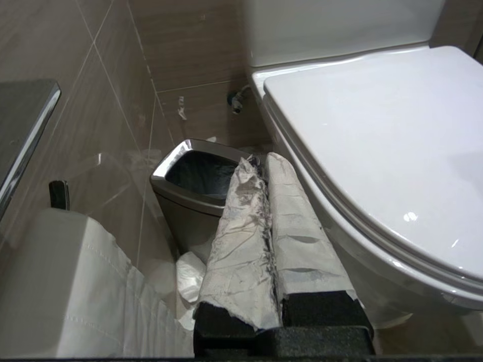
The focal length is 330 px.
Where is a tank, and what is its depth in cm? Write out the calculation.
Position in the image: (298, 30)
Opposite edges: (244, 33), (431, 33)
Span in pixels = 431 - 244 = 187 px
Actual span ≈ 39.2 cm
Depth = focal length · actual span / span in pixels = 330 · 39.2 / 187 = 69.2 cm
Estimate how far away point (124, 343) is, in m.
0.26
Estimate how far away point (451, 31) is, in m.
0.91
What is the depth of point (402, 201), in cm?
42.6
